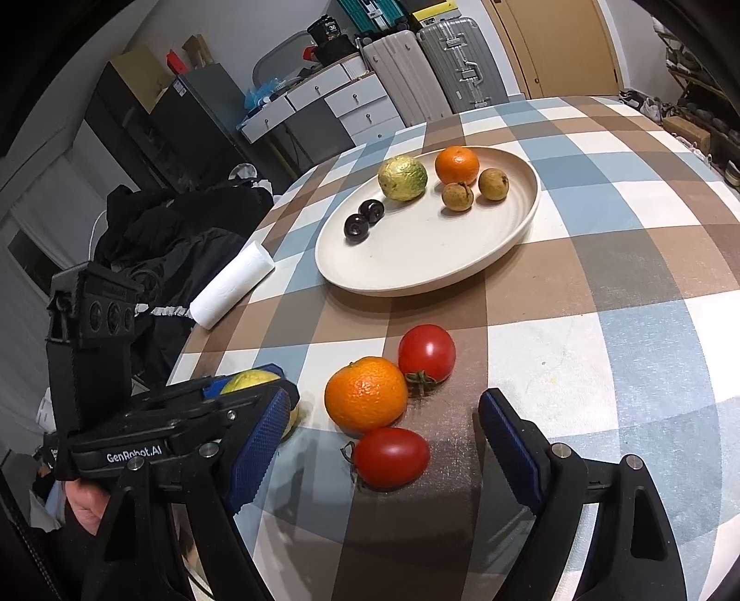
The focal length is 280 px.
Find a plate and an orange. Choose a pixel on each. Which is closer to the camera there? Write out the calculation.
Plate: at (425, 247), depth ~ 23.7 cm
Orange: at (366, 395), depth ~ 13.5 cm
Compare the depths: 13.5 < 23.7
Closer to the camera: orange
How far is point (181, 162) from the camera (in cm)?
196.8
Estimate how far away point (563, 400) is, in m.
0.121
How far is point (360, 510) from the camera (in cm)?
13.3
